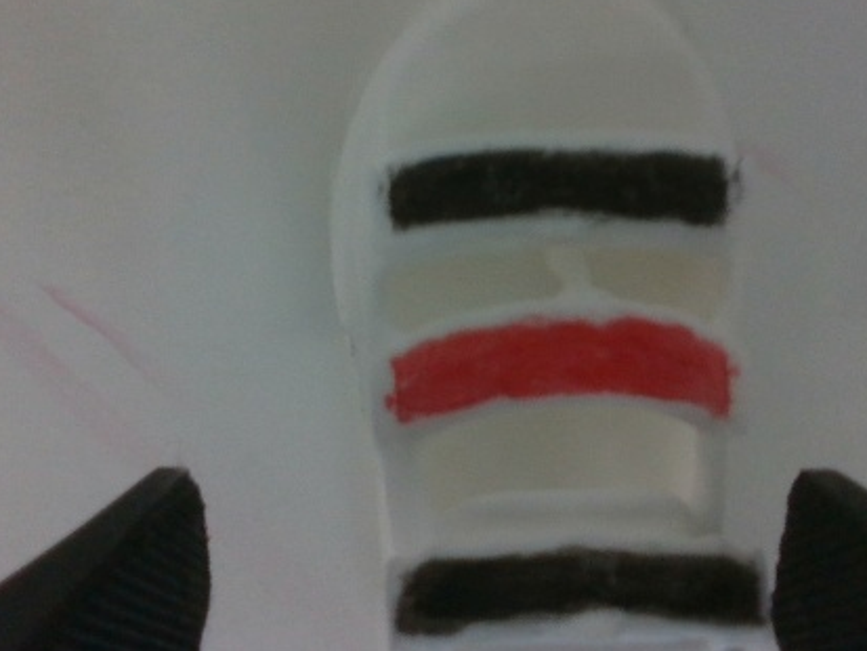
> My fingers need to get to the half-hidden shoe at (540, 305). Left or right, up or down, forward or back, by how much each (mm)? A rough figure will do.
6 millimetres right, 25 millimetres up and 14 millimetres forward
